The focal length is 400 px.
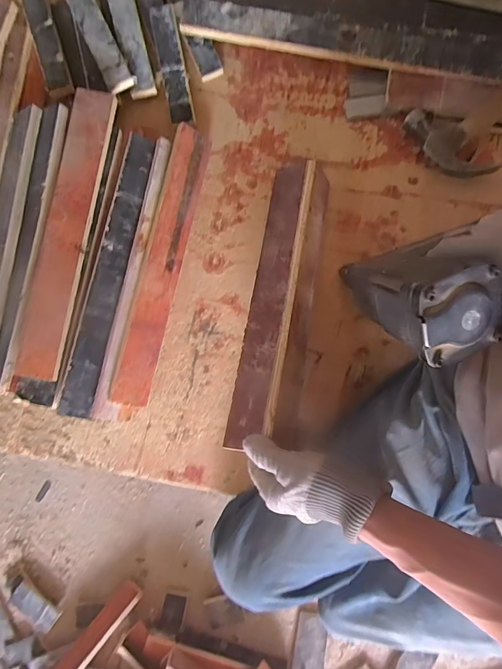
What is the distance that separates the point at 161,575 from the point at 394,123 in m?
1.200

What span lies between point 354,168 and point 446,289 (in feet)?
1.072

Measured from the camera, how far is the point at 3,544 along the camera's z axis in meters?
1.126

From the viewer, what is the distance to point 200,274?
1.830 ft

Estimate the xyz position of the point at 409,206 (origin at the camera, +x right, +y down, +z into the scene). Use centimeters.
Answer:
(22.3, -17.9, 56.5)

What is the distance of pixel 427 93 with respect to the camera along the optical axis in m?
0.562

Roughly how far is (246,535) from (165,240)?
1.249 ft

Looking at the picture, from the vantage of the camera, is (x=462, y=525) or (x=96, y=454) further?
(x=96, y=454)

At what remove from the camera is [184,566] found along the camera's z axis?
111.6 centimetres

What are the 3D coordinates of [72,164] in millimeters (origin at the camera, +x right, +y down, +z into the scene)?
(-225, -214, 527)

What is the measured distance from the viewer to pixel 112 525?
1.132m

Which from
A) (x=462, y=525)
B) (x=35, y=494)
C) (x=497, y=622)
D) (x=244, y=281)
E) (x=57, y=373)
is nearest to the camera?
(x=497, y=622)

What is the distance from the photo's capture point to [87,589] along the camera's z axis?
1111 mm

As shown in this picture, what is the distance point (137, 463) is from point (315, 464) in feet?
0.898

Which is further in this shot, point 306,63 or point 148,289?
point 306,63

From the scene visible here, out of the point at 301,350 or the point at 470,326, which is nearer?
the point at 470,326

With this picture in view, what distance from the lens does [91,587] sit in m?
1.111

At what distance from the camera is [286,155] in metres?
0.578

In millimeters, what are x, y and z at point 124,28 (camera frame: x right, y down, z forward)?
(-171, -416, 573)

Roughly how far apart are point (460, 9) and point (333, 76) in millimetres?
206

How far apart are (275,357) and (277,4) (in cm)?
52.5

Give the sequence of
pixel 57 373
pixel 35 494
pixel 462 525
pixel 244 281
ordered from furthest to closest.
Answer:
1. pixel 35 494
2. pixel 244 281
3. pixel 57 373
4. pixel 462 525

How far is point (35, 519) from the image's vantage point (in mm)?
1137
